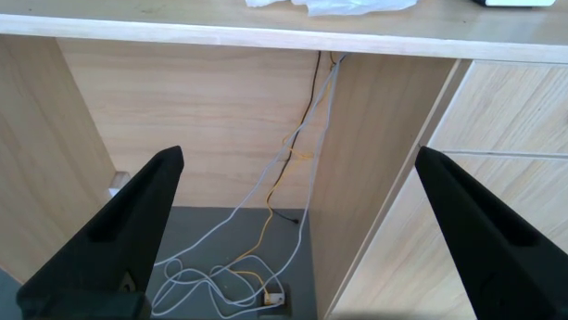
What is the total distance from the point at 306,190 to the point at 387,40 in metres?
0.95

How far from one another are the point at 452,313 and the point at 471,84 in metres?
0.78

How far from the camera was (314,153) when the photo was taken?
42.19 inches

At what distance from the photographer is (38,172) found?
753mm

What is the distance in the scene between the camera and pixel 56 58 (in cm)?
80.6

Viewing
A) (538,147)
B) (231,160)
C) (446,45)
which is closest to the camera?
(446,45)

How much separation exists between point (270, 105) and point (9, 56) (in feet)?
2.02

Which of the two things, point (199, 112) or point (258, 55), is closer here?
point (258, 55)

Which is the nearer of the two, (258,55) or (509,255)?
(509,255)

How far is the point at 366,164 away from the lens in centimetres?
61.7

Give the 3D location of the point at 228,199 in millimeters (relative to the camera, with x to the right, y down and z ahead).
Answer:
(-223, 165, 1256)

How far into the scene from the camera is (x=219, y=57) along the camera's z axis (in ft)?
2.74

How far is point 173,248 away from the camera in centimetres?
116.3

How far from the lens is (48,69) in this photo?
0.78 meters

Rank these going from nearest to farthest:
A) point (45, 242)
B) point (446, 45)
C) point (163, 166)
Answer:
point (163, 166), point (446, 45), point (45, 242)

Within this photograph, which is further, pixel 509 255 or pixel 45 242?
pixel 45 242

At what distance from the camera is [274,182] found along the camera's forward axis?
3.870ft

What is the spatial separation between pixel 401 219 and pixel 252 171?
2.284 ft

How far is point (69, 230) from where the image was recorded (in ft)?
2.87

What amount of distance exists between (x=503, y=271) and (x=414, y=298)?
2.629ft

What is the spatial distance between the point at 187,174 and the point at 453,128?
96.8cm

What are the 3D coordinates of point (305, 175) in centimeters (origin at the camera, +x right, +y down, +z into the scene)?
(8.1, 6.1, 115.0)

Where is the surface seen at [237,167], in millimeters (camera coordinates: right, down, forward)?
(-166, 30, 1127)
